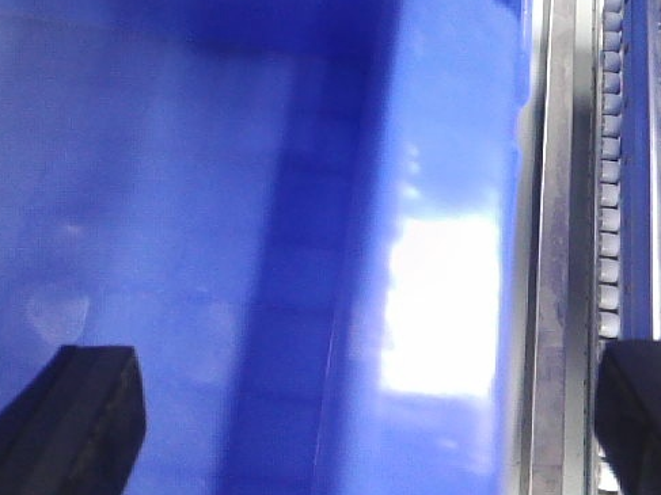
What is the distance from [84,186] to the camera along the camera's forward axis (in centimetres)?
28.7

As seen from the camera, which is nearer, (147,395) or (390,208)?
(390,208)

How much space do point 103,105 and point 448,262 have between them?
228 mm

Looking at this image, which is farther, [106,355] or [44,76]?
[44,76]

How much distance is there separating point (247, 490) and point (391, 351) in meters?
0.164

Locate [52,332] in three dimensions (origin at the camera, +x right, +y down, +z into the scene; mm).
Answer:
(-107, 33, 267)

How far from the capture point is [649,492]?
94 mm

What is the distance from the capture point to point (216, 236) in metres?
0.281

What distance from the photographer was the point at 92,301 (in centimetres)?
27.1

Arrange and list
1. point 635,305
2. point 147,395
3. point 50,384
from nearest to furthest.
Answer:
point 50,384 < point 147,395 < point 635,305

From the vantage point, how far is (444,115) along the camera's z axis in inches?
5.00

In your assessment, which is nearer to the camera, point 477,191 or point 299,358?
point 477,191

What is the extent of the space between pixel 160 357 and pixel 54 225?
72 mm

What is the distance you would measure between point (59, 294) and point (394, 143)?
19.2 centimetres

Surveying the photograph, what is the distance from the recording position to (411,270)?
0.117 metres

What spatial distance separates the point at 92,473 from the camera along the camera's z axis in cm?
9.5

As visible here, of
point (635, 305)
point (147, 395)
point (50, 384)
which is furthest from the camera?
point (635, 305)

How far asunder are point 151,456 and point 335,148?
5.68 inches

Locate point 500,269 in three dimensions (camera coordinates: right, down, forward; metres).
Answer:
(0.030, 0.004, 0.116)

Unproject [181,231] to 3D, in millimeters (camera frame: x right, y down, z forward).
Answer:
(-62, -7, 281)

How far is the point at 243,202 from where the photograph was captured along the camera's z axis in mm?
287

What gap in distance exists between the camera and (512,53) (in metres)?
0.133

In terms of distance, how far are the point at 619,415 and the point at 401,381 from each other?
0.111ft
